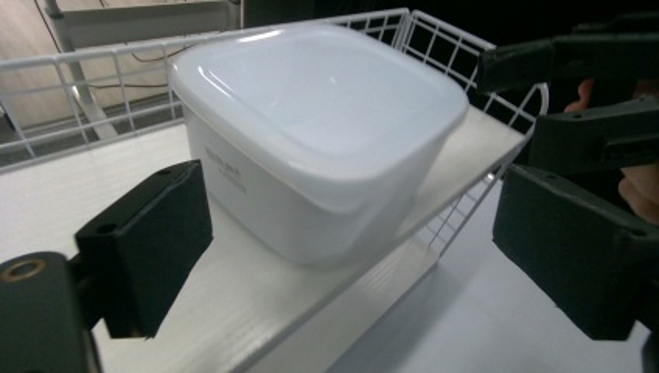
Which one is more in the foreground, the surface at (204, 204) or the surface at (286, 288)?
the surface at (204, 204)
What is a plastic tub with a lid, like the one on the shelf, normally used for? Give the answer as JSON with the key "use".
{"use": "storing food or other items"}
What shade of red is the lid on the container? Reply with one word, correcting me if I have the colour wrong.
White
The white board shelf near (257, 303) and the surface at (36, 269): distance?
about 0.092 m
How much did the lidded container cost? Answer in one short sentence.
I can't tell its price from the photo.
How far away from the viewer does the surface at (132, 36) sit?
about 1.443 m
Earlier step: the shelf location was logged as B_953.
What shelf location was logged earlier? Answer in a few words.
Shelf location B_953
Which is closer: the white board shelf near (257, 303), the surface at (157, 280)?
the surface at (157, 280)
